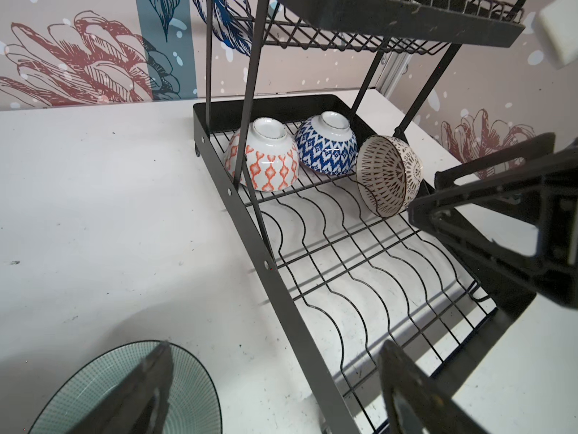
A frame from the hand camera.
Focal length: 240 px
**What tool-frame translation puts the tip on the blue-and-white zigzag ceramic bowl at pixel (324, 137) in cm?**
I'd say 7.7 cm to the right, 1.6 cm up and 31.4 cm forward.

**For alignment with the teal bowl at pixel (194, 415), how should the TCP move sideways and vertically in the tool frame in cm?**
I'd say 6.0 cm to the left and 12.2 cm down.

**need to line the fingers up with the brown-patterned bowl at pixel (389, 166), which way, left or right?**
I'd say right.

**How far is it, along the gripper's heading, from the fingertips to the brown-patterned bowl at pixel (389, 166) in cm?**
About 28.6 cm along the axis.

**The teal bowl at pixel (194, 415): still ahead of the fingertips after they advance 1.7 cm in the direction they face? (yes/no)**
yes

